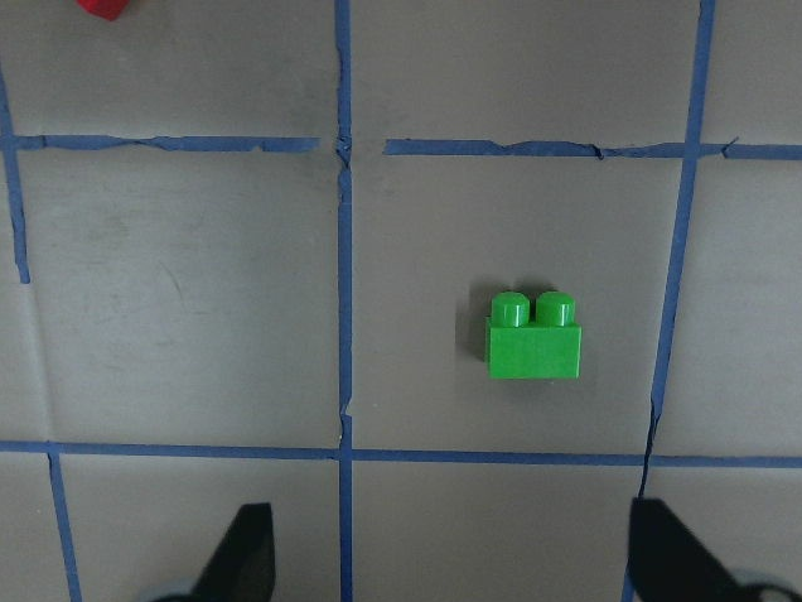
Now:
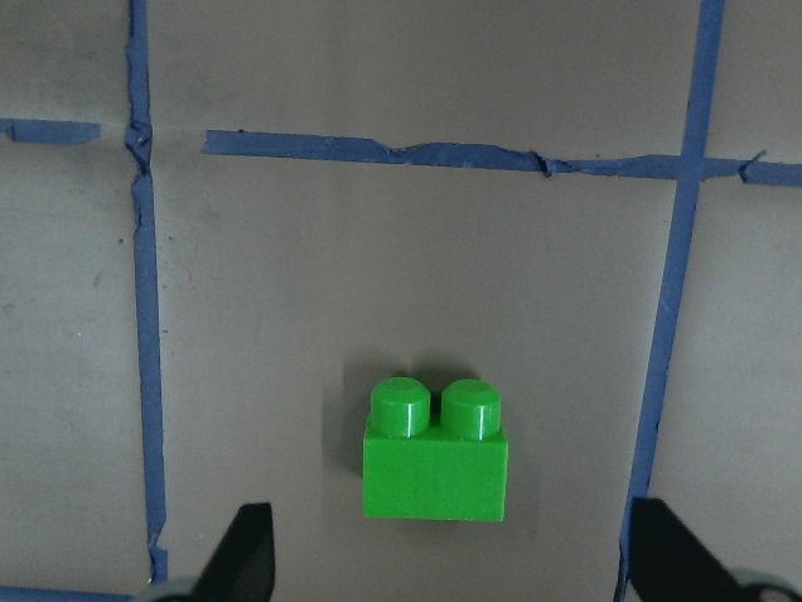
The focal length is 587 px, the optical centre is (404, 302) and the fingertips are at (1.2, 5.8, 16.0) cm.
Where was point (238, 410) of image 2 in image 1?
[401, 319]
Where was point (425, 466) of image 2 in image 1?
[529, 343]
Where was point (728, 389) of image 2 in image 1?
[719, 292]
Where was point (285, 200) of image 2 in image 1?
[435, 181]
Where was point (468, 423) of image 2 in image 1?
[555, 315]
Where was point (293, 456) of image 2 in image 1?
[436, 347]
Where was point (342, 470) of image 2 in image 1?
[468, 355]
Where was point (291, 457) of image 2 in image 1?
[435, 348]
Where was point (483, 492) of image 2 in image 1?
[566, 359]
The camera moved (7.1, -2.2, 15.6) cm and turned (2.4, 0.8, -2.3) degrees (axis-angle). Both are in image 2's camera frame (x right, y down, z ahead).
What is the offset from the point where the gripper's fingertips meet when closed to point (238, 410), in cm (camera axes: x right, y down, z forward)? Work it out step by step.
Match in image 1: (401, 319)
Lens distortion: small
With the camera's turn undone = (401, 319) rotated by (-2.4, -0.8, 2.3) degrees = (392, 343)
Shift in x = 392 - 238 = 154 px
Pixels from centre = 392 - 404 = -12 px
Depth = (focal length * move right - pixels from centre * move ahead) / shift = (587 * 7.1 - (-12) * 15.6) / 154 = (4167.7 - (-187.2)) / 154 = 4354.9 / 154 = 28.3 cm
Right of the camera = (x - centre x) * depth / focal length = (238 - 404) * 28.3 / 587 = -8.0 cm
Down from the camera = (y - centre y) * depth / focal length = (410 - 302) * 28.3 / 587 = 5.2 cm
Offset = (right, down, depth) - fingertips = (-8.0, 5.2, 28.3) - (1.2, 5.8, 16.0) = (-9.2, -0.6, 12.3) cm
Between the fingers? no
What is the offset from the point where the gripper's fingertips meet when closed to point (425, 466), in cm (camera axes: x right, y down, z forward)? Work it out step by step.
Match in image 1: (529, 343)
Lens distortion: small
With the camera's turn undone = (529, 343) rotated by (-2.4, -0.8, 2.3) degrees = (519, 372)
Shift in x = 519 - 425 = 94 px
Pixels from centre = 519 - 404 = 115 px
Depth = (focal length * move right - pixels from centre * move ahead) / shift = (587 * 7.1 - 115 * 15.6) / 94 = (4167.7 - 1794) / 94 = 2373.7 / 94 = 25.3 cm
Right of the camera = (x - centre x) * depth / focal length = (425 - 404) * 25.3 / 587 = 0.9 cm
Down from the camera = (y - centre y) * depth / focal length = (466 - 302) * 25.3 / 587 = 7.1 cm
Offset = (right, down, depth) - fingertips = (0.9, 7.1, 25.3) - (1.2, 5.8, 16.0) = (-0.3, 1.3, 9.3) cm
Between the fingers? no
